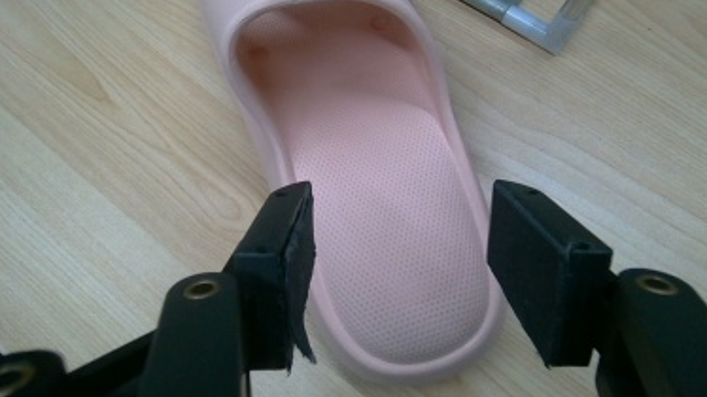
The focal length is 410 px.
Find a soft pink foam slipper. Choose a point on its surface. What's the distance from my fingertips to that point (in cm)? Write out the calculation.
Where the fingertips would meet: pixel (400, 207), depth: about 11.2 cm
Soft pink foam slipper: pixel (322, 42), depth: about 21.5 cm
Forward = object depth - fingertip depth = 21.5 - 11.2 = 10.3 cm
Right of the fingertips: about -3.3 cm
Down from the fingertips: about -8.0 cm
Straight-line distance = sqrt(forward^2 + right^2 + down^2) = sqrt(10.3^2 + (-3.3)^2 + (-8.0)^2) = 13.5 cm
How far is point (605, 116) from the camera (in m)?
0.21
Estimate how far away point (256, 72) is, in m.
0.21
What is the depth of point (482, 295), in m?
0.16
